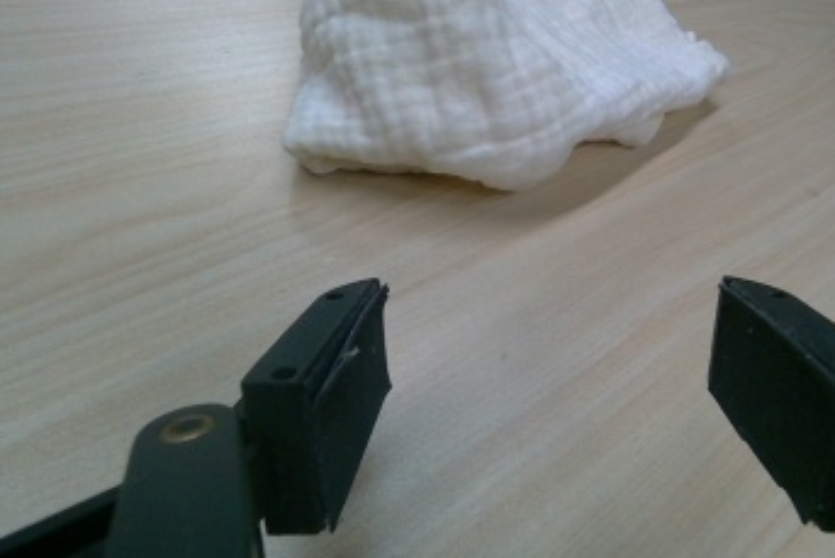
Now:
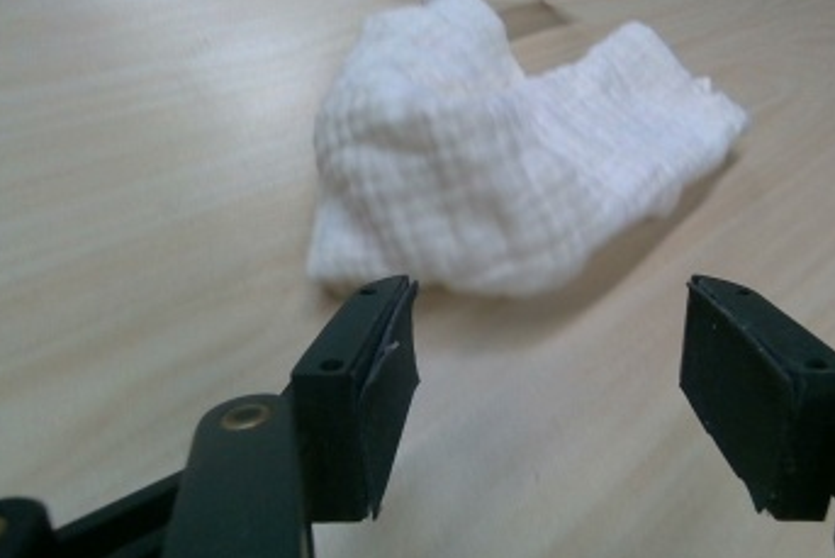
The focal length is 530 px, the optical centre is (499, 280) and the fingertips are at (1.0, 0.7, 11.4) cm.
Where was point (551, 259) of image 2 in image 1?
[531, 143]
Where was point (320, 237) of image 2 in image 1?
[300, 106]
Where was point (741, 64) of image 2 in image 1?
[724, 31]
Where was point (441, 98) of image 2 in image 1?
out of view
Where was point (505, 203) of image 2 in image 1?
[489, 77]
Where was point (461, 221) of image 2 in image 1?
[444, 93]
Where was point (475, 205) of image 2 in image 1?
[460, 77]
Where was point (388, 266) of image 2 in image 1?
[367, 136]
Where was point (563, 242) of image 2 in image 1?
[544, 128]
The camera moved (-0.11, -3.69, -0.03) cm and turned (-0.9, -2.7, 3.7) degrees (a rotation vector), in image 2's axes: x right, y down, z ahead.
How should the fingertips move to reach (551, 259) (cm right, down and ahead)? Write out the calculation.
Match in image 1: (531, 143)
Lens distortion: small
Without the rotation = (531, 143) rotated by (0.9, 2.7, -3.7) degrees = (547, 131)
Shift in y = 131 - 259 = -128 px
Pixels from centre = 131 - 280 = -149 px
Depth = (focal length × move down - pixels from centre × move ahead) / shift = (530 × (-3.69) - (-149) × (-0.03)) / (-128) = (-1955.7 - 4.47) / (-128) = -1960.17 / (-128) = 15.3 cm
Right of the camera = (x - centre x) × depth / focal length = (551 - 499) × 15.3 / 530 = 1.5 cm
Down from the camera = (y - centre y) × depth / focal length = (259 - 280) × 15.3 / 530 = -0.6 cm
From the fingertips = (right, down, depth) - fingertips = (1.5, -0.6, 15.3) - (1.0, 0.7, 11.4) = (0.5, -1.3, 3.9) cm
Between the fingers? no
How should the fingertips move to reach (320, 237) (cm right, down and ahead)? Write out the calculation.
Match in image 1: (300, 106)
Lens distortion: small
Without the rotation = (300, 106) rotated by (0.9, 2.7, -3.7) degrees = (316, 112)
Shift in y = 112 - 237 = -125 px
Pixels from centre = 112 - 280 = -168 px
Depth = (focal length × move down - pixels from centre × move ahead) / shift = (530 × (-3.69) - (-168) × (-0.03)) / (-125) = (-1955.7 - 5.04) / (-125) = -1960.74 / (-125) = 15.7 cm
Right of the camera = (x - centre x) × depth / focal length = (320 - 499) × 15.7 / 530 = -5.3 cm
Down from the camera = (y - centre y) × depth / focal length = (237 - 280) × 15.7 / 530 = -1.3 cm
From the fingertips = (right, down, depth) - fingertips = (-5.3, -1.3, 15.7) - (1.0, 0.7, 11.4) = (-6.3, -2.0, 4.3) cm
Between the fingers? no
